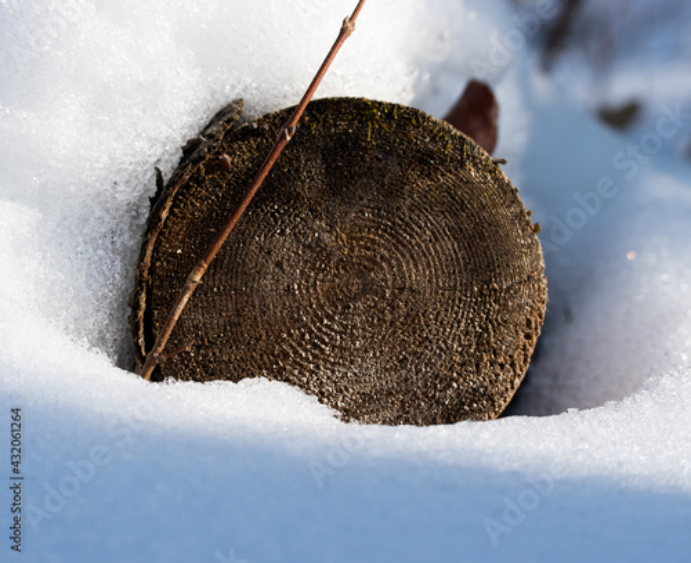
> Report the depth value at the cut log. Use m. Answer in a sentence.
The depth at the cut log is 0.291 meters.
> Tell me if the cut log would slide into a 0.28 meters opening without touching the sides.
Yes
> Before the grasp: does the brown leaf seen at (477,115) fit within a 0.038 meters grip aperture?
Yes
